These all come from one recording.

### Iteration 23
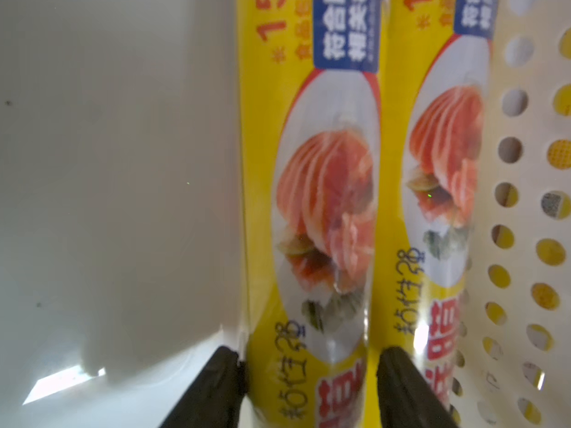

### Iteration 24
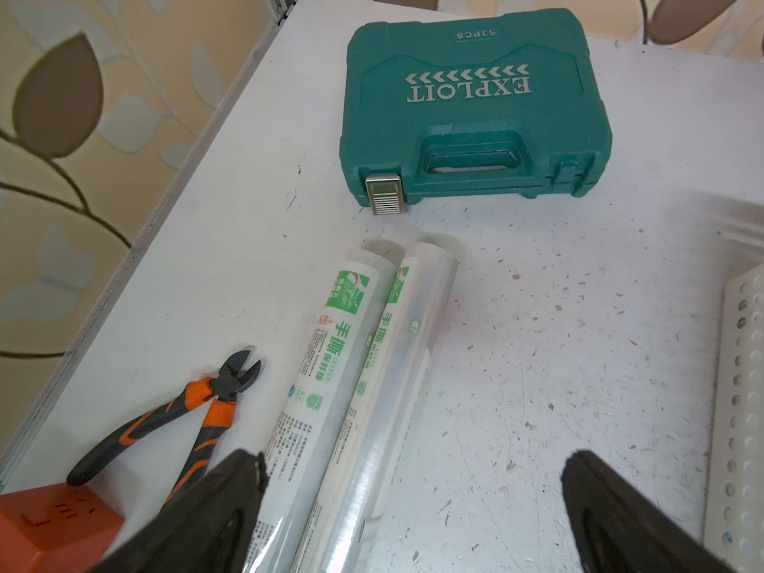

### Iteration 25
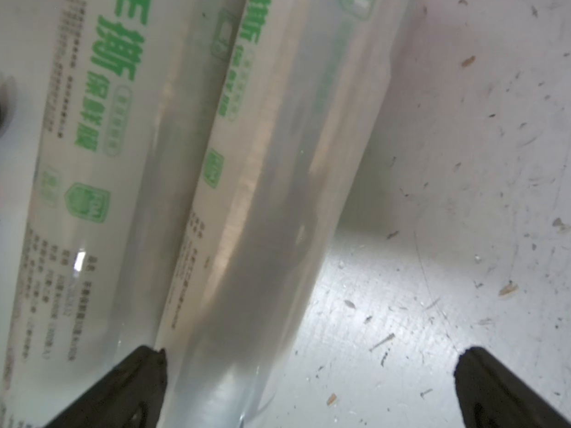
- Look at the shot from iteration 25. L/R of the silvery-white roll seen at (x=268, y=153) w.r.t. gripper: Left
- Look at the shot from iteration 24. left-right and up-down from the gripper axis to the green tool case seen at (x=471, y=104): 0.055 meters right; 0.094 meters up
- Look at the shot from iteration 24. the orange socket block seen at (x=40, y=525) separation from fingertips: 0.293 meters
